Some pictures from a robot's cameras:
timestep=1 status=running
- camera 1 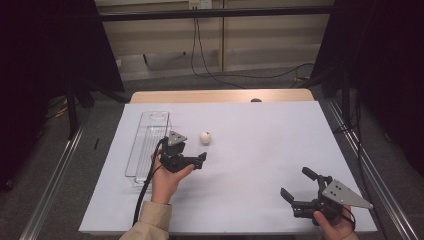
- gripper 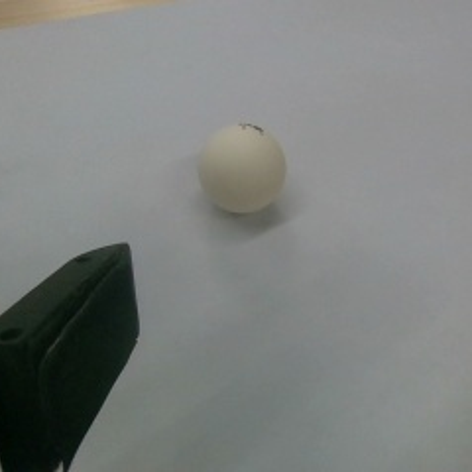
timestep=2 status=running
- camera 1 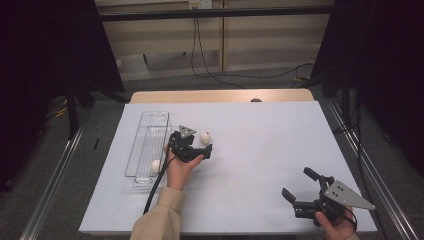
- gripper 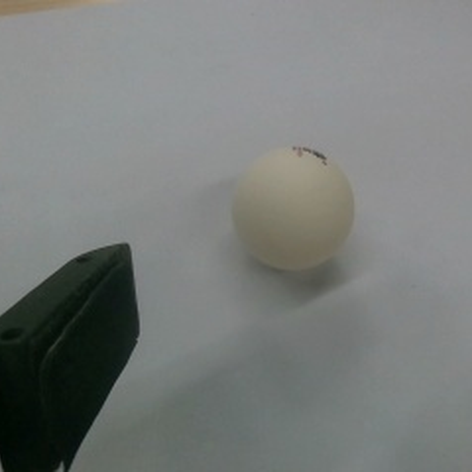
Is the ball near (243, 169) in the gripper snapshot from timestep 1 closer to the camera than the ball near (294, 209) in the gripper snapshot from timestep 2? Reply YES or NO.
NO

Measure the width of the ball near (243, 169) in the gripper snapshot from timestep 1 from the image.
About 37 mm

